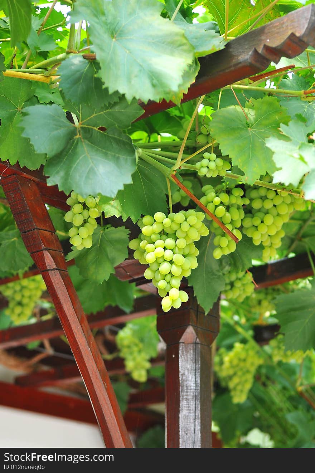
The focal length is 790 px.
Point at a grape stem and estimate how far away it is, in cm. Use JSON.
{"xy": [187, 133], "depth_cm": 139.9}
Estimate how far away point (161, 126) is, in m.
1.843
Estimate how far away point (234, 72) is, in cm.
129.8
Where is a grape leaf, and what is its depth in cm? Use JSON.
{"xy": [93, 163], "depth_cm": 134.0}
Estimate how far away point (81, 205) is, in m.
1.512
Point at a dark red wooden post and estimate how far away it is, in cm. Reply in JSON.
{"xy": [188, 373], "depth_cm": 173.0}
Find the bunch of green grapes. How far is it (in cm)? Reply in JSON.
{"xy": [170, 251], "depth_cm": 142.0}
